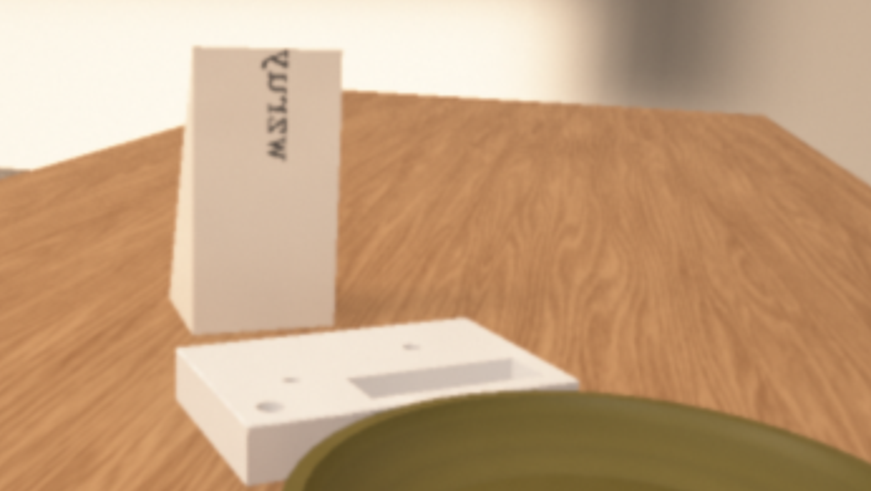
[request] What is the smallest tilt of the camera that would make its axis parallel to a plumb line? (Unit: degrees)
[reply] 77
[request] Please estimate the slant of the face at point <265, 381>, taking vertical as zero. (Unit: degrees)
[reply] 90
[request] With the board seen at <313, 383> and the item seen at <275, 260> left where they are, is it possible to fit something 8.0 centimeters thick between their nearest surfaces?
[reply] no
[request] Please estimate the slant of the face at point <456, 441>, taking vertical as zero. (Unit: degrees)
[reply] 55
